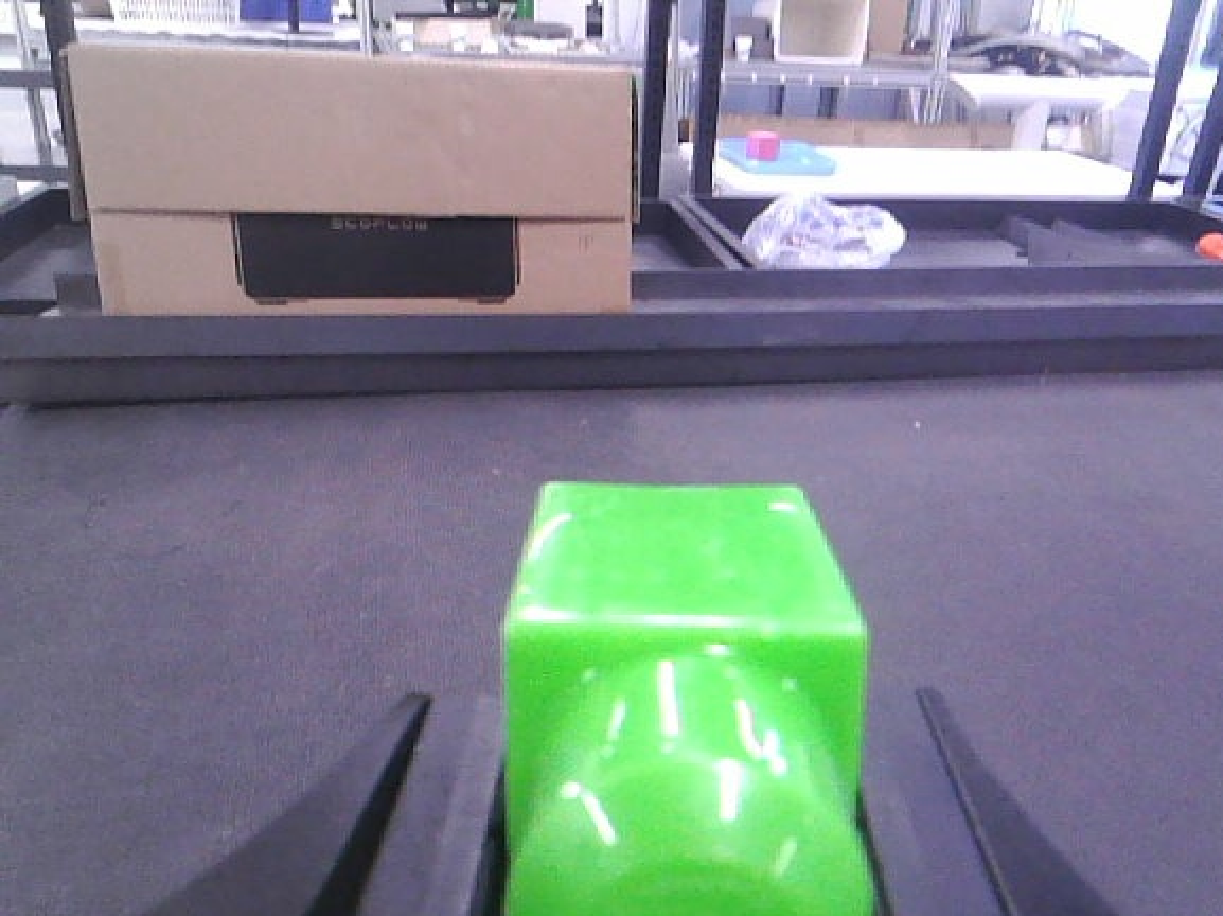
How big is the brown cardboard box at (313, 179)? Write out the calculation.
Actual span ≈ 43.7 cm
Edge pixels: (85, 179), (630, 179)
Span in the image = 630 - 85 = 545 px
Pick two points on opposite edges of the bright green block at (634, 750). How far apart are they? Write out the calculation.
Actual span ≈ 3.2 cm
Edge pixels: (507, 750), (859, 750)
Span in the image = 859 - 507 = 352 px
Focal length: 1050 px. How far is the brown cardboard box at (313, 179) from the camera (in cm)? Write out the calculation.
Distance from the camera = focal length · actual span / span in the image = 1050 · 43.7 / 545 = 84.2 cm
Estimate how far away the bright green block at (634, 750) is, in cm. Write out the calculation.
Distance from the camera = focal length · actual span / span in the image = 1050 · 3.2 / 352 = 9.5 cm
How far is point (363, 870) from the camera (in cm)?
8.6
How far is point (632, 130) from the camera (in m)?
0.92
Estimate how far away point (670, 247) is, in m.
1.73
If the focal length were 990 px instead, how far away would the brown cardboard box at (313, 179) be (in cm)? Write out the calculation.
Distance from the camera = focal length · actual span / span in the image = 990 · 43.7 / 545 = 79.4 cm
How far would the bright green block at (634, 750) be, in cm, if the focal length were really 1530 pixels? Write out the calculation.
Distance from the camera = focal length · actual span / span in the image = 1530 · 3.2 / 352 = 13.9 cm
